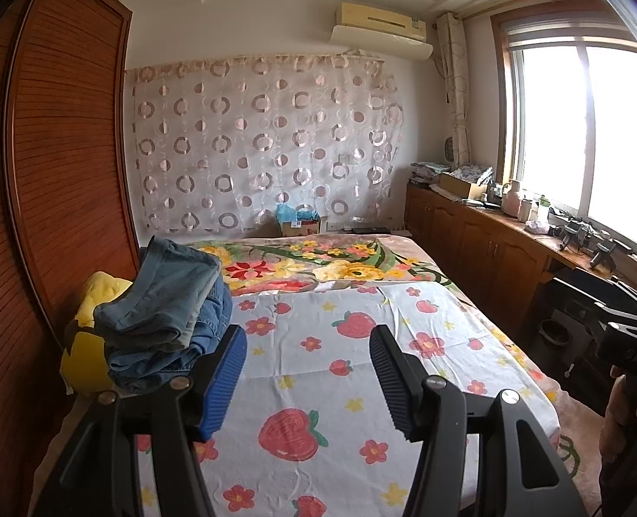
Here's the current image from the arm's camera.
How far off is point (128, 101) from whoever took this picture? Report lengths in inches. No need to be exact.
58 inches
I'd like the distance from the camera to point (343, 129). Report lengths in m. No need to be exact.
1.98 meters
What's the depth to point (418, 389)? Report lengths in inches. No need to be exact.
3 inches
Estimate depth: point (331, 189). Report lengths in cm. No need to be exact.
219 centimeters
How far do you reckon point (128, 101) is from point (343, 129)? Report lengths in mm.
1851 millimeters
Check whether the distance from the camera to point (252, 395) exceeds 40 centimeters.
no
